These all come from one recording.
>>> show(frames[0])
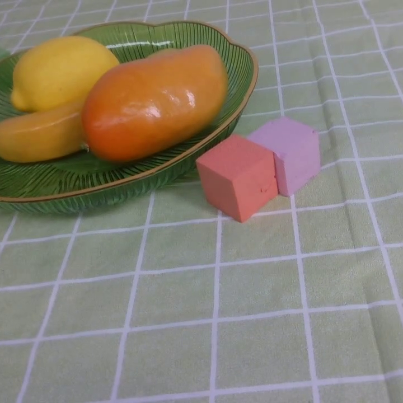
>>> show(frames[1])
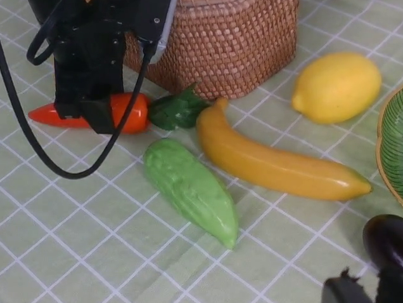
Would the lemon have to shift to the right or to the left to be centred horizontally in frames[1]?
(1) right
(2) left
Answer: (2)
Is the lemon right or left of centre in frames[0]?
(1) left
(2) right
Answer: (1)
